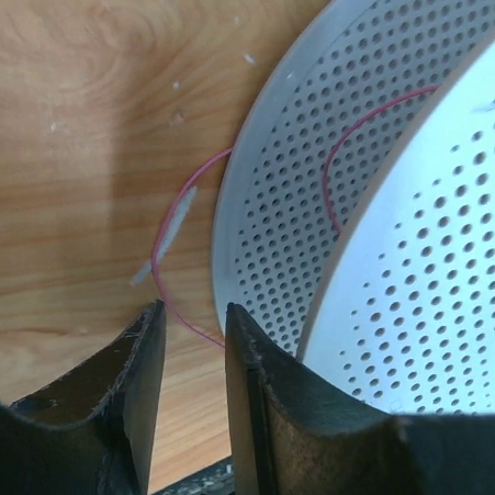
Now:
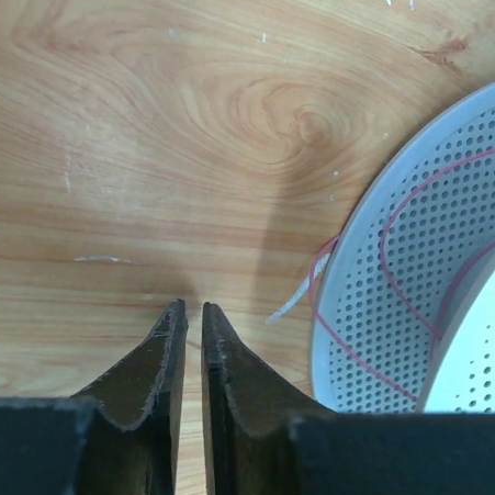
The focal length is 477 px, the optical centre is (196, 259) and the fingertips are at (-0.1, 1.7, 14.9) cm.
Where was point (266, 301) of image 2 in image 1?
[126, 259]
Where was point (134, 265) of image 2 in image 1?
out of view
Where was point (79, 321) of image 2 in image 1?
out of view
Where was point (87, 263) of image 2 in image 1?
out of view
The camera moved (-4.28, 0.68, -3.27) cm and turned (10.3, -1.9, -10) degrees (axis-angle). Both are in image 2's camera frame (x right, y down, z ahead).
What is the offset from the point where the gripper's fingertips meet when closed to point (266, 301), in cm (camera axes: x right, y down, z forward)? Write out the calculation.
In image 1: (126, 259)
Lens distortion: small
Without the rotation = (126, 259) rotated by (-10.3, 1.9, 10) degrees = (135, 334)
Parallax in x = 135 - 266 = -131 px
Pixels from centre = 135 - 196 = -61 px
Depth = (focal length * move right - pixels from centre * move ahead) / parallax = (477 * (-4.28) - (-61) * (-3.27)) / (-131) = (-2041.56 - 199.47) / (-131) = -2241.03 / (-131) = 17.1 cm
Right of the camera = (x - centre x) * depth / focal length = (266 - 196) * 17.1 / 477 = 2.5 cm
Down from the camera = (y - centre y) * depth / focal length = (301 - 259) * 17.1 / 477 = 1.5 cm
From the fingertips = (right, down, depth) - fingertips = (2.5, 1.5, 17.1) - (-0.1, 1.7, 14.9) = (2.6, -0.2, 2.2) cm
Between the fingers? no
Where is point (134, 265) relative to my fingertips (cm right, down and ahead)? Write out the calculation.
In image 1: out of view, so can't triangulate
Estimated depth: about 14.0 cm
Right of the camera = (x - centre x) * depth / focal length = (134 - 196) * 14.0 / 477 = -1.8 cm
Down from the camera = (y - centre y) * depth / focal length = (265 - 259) * 14.0 / 477 = 0.2 cm
From the fingertips = (right, down, depth) - fingertips = (-1.8, 0.2, 14.0) - (-0.1, 1.7, 14.9) = (-1.7, -1.5, -0.9) cm
Between the fingers? maybe
